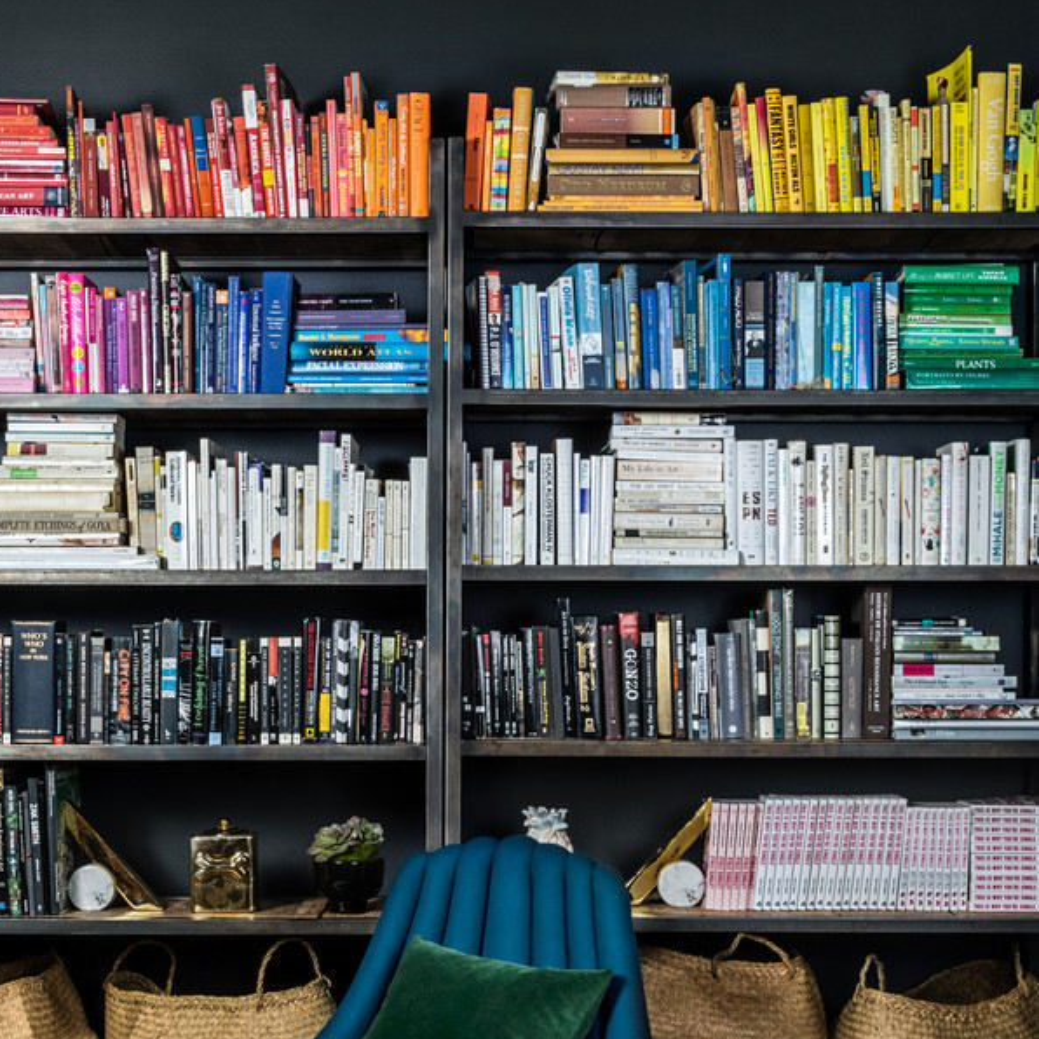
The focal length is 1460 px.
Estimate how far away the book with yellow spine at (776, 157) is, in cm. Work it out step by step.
Edges: (772, 88), (781, 212)
Real span ≈ 26.8 cm
Span in pixels = √((781 - 772)² + (212 - 88)²) = 124 px
Depth = focal length · real span / span in pixels = 1460 · 26.8 / 124 = 315.5 cm
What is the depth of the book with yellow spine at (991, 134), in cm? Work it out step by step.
Edges: (991, 72), (988, 211)
Real span ≈ 29.6 cm
Span in pixels = √((991 - 988)² + (211 - 72)²) = 139 px
Depth = focal length · real span / span in pixels = 1460 · 29.6 / 139 = 310.9 cm
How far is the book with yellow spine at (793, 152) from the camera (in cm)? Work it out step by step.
Edges: (788, 95), (796, 211)
Real span ≈ 25.1 cm
Span in pixels = √((796 - 788)² + (211 - 95)²) = 116 px
Depth = focal length · real span / span in pixels = 1460 · 25.1 / 116 = 315.9 cm
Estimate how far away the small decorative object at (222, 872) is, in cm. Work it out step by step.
Edges: (223, 818), (223, 913)
Real span ≈ 20.7 cm
Span in pixels = 913 - 818 = 95 px
Depth = focal length · real span / span in pixels = 1460 · 20.7 / 95 = 318.1 cm
